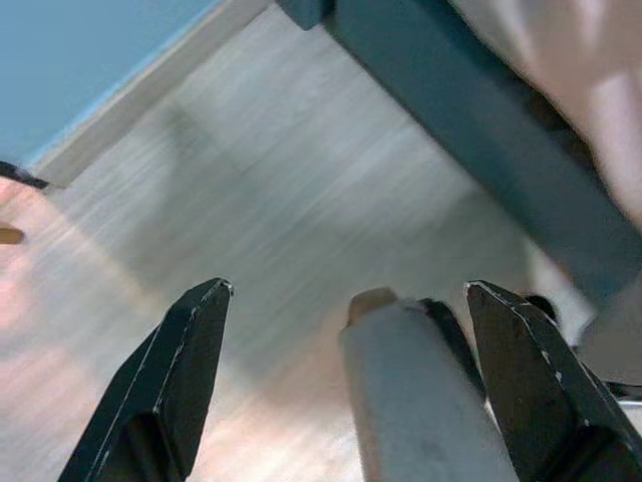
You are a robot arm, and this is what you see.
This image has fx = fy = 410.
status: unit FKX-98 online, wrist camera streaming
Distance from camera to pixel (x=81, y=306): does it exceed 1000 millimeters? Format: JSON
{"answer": false}
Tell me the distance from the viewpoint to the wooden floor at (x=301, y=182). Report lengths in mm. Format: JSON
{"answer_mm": 631}
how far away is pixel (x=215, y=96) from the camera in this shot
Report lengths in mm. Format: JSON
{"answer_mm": 640}
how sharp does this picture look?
it's fairly soft and a bit blurry, without much fine detail.
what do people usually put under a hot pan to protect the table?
a trivet or heat mat
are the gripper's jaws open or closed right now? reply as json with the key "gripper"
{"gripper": "open"}
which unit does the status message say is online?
the status message says unit FKX-98 is online.
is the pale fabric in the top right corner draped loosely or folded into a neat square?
it's draped loosely, with soft folds in it.
